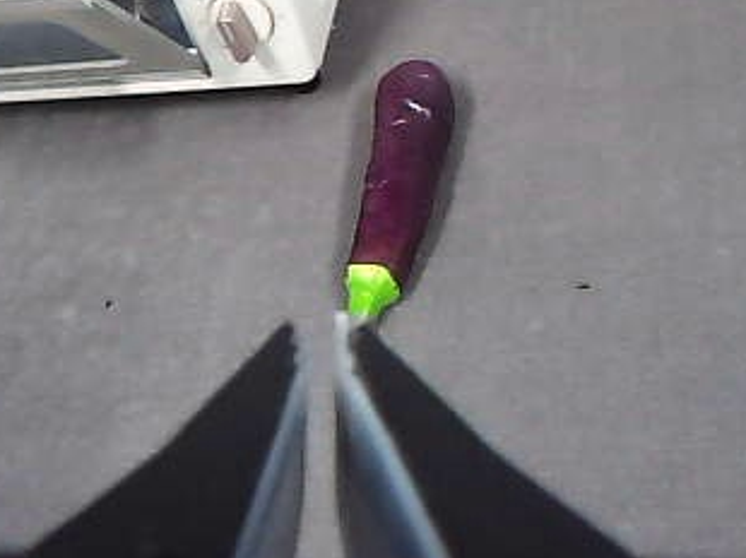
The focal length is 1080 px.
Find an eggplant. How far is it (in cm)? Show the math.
Position in the image: (417, 111)
Edge pixels: (365, 186), (434, 197)
Apparent size = sqrt((434 - 365)**2 + (197 - 186)**2) = 70 px
Physical size ~ 3.6 cm
Distance = focal length * physical size / apparent size = 1080 * 3.6 / 70 = 55.5 cm
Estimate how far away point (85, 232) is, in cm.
61.8
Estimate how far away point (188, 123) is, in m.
0.662
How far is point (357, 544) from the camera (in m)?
0.108
